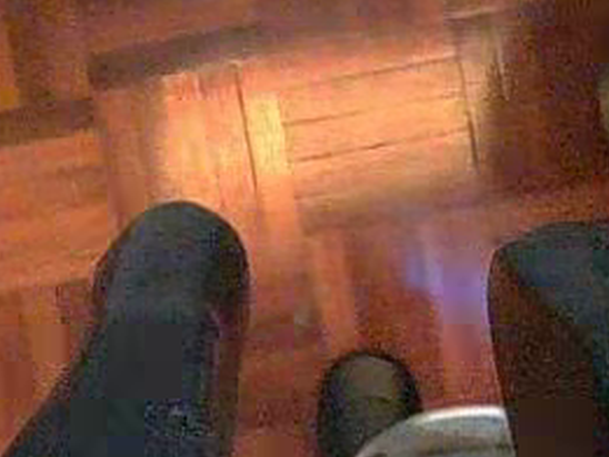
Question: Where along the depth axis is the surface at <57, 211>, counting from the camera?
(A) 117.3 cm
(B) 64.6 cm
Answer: (B) 64.6 cm

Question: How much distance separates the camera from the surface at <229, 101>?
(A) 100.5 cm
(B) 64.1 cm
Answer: (B) 64.1 cm

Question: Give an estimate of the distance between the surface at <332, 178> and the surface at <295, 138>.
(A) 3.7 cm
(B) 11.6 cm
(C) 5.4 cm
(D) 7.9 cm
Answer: (A) 3.7 cm

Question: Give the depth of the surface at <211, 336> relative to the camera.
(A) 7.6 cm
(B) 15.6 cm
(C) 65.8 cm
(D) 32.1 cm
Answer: (A) 7.6 cm

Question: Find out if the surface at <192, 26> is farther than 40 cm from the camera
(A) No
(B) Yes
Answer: (B) Yes

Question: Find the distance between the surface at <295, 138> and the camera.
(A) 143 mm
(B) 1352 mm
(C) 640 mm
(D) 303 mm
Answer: (C) 640 mm

